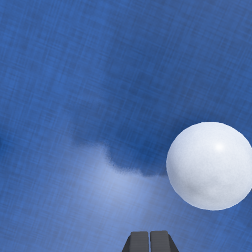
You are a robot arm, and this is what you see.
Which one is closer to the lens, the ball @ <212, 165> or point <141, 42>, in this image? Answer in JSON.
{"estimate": "ball @ <212, 165>"}

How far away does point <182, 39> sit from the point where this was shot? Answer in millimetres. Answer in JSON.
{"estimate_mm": 134}

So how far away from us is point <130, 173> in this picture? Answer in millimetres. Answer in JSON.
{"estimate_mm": 150}

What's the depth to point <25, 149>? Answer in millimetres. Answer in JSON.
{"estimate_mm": 152}

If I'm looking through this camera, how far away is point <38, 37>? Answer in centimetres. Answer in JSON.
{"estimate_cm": 13.9}

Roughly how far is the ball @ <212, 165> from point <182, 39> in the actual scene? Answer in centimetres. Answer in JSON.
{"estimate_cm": 7.0}

